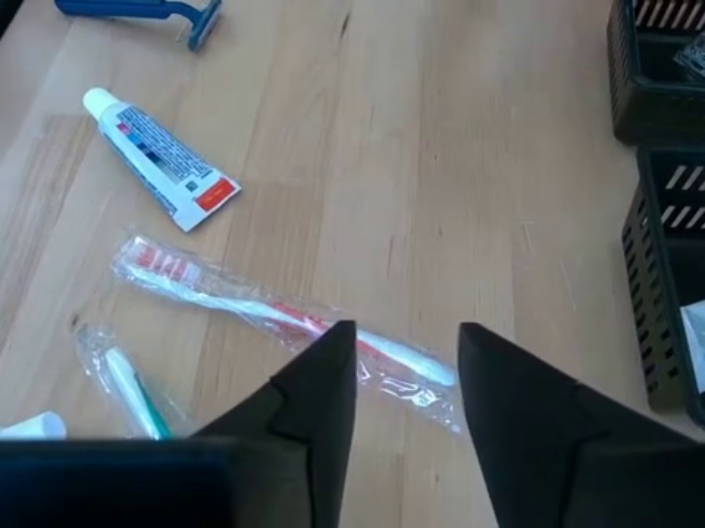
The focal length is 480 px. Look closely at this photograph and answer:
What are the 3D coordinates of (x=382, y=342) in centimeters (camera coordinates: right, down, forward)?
(1.3, 3.4, 20.5)

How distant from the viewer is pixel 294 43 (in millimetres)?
300

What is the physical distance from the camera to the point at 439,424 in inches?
7.73

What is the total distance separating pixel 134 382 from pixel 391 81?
0.690 feet

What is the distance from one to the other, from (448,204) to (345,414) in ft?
0.576

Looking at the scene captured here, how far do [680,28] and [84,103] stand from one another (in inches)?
13.82

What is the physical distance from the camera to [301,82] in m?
0.285

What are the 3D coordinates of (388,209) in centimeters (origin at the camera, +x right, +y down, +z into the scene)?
(1.9, -2.8, 24.3)

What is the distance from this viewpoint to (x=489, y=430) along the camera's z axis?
3.37 inches

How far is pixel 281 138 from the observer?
0.876 ft

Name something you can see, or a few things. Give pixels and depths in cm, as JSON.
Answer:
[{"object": "wrapped red toothbrush", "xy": [268, 317], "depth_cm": 21.3}, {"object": "green toothbrush", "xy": [128, 385], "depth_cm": 20.3}, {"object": "white tube", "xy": [163, 159], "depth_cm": 25.1}]

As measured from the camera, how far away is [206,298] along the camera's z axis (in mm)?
218

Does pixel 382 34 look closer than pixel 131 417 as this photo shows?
No

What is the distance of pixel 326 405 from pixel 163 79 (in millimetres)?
285

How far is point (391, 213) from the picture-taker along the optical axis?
242 mm

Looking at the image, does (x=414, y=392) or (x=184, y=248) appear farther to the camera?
(x=184, y=248)

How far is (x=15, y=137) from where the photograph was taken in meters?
0.281
